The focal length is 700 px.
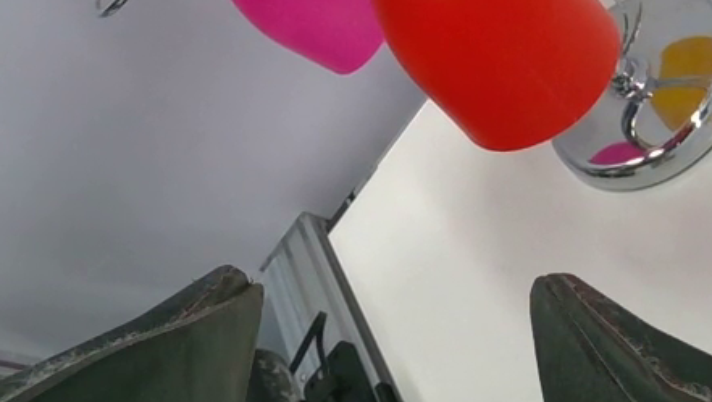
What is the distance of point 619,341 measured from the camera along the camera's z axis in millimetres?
99

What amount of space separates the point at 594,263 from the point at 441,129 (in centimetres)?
23.3

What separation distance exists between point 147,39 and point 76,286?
28.3 centimetres

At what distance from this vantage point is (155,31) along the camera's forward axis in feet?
2.05

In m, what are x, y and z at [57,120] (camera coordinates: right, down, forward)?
(-0.267, -0.072, 0.644)

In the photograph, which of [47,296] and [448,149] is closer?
[448,149]

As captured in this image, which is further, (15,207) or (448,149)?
(15,207)

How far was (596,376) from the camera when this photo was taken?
0.10 meters

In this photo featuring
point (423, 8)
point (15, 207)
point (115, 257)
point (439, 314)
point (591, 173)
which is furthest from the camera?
point (115, 257)

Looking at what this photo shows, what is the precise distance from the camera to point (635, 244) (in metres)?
0.44

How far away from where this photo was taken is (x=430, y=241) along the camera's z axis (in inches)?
23.62

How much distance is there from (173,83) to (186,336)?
58.3 centimetres

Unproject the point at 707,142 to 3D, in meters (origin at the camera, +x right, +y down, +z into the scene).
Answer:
(0.219, -0.036, 0.417)

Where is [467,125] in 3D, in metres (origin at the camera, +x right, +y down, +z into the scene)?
(0.048, -0.032, 0.294)

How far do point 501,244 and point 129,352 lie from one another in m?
0.46

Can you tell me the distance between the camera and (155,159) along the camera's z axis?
0.69 meters

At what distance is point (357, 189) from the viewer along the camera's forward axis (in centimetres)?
75.1

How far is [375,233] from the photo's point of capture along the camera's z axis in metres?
0.67

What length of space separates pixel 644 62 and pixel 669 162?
0.08m

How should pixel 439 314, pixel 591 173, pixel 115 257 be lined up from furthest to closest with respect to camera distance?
pixel 115 257
pixel 439 314
pixel 591 173

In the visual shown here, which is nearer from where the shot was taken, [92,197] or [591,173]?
[591,173]

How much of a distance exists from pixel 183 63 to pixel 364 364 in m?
0.32

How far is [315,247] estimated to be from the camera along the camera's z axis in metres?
0.73
